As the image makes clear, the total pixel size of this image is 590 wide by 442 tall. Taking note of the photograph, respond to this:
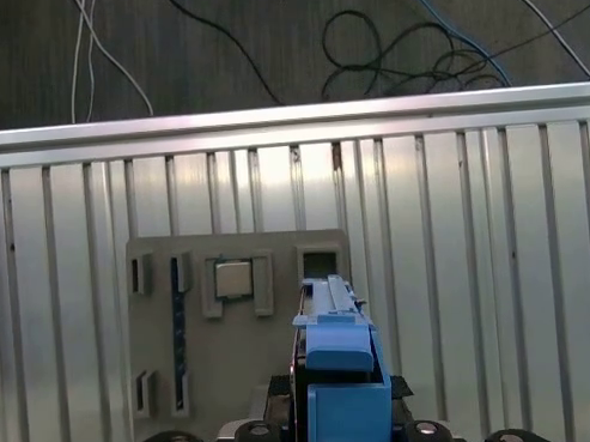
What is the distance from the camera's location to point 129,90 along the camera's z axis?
51.48 inches

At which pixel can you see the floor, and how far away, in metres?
(402, 42), 1.296 metres

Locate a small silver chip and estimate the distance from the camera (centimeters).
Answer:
(232, 277), 43.6 centimeters

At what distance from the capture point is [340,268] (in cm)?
41.9

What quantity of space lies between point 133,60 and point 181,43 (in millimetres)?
140

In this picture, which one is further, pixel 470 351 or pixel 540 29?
pixel 540 29

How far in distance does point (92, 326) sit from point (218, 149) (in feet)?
0.682

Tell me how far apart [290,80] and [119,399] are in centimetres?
102.2

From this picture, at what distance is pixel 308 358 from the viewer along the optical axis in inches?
4.90

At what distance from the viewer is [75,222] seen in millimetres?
458

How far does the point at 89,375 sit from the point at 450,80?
46.23 inches

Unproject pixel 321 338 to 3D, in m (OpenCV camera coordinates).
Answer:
(0.007, 0.032, 0.129)

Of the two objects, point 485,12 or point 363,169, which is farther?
point 485,12

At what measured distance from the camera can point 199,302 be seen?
446 mm

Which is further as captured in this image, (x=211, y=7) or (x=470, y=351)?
(x=211, y=7)

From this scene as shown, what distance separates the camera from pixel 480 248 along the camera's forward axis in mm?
452

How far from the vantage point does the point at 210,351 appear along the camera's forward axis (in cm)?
44.5

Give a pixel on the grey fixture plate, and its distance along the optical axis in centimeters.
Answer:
[164, 283], 44.5 centimeters

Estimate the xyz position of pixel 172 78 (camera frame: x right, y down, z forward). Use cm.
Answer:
(-33.6, -39.2, 130.5)

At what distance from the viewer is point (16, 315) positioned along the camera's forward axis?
1.516 feet
